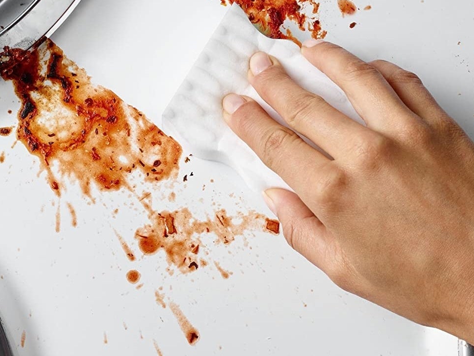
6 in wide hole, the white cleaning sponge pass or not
Yes

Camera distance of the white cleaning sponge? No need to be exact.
15 in

